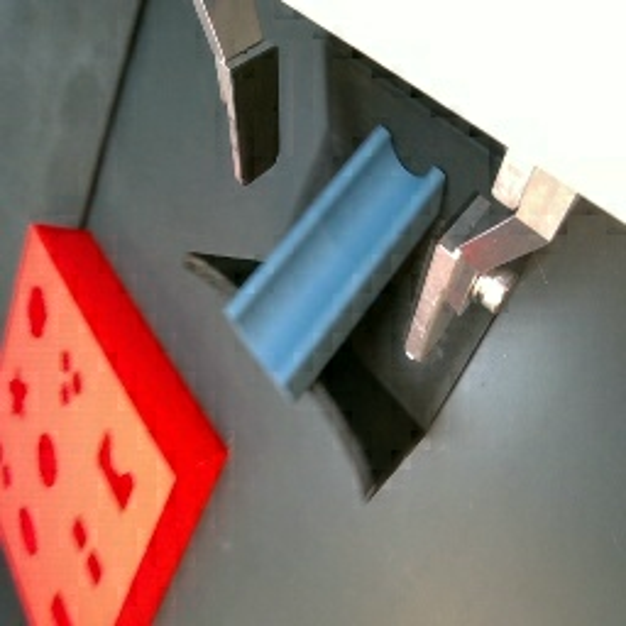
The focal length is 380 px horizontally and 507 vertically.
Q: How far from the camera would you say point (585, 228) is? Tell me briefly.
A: Measured from the camera, point (585, 228) is 16.3 cm away.
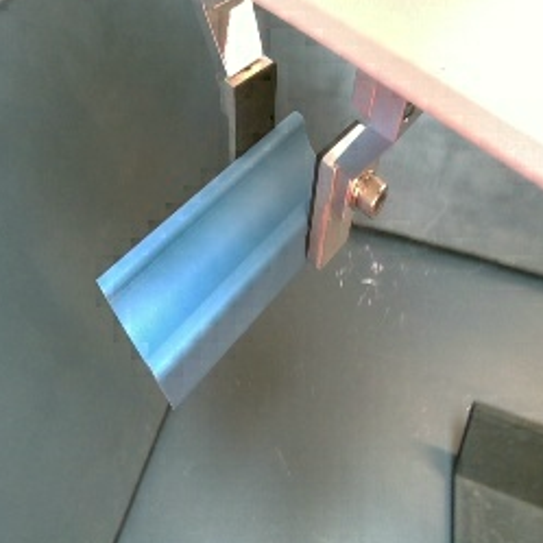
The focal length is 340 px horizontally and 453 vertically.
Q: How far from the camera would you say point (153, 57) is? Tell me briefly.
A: Measured from the camera, point (153, 57) is 28.6 cm away.
